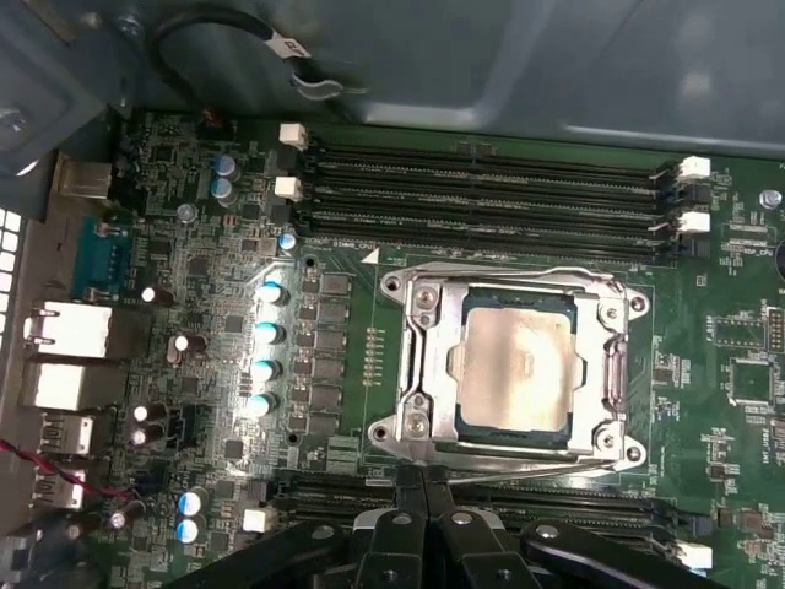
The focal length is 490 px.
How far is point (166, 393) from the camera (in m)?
0.18
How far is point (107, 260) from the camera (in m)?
0.18
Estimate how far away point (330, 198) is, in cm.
18.5
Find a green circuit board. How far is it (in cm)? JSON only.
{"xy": [707, 350], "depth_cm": 18.4}
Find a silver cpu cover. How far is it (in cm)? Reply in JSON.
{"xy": [513, 374], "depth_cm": 17.5}
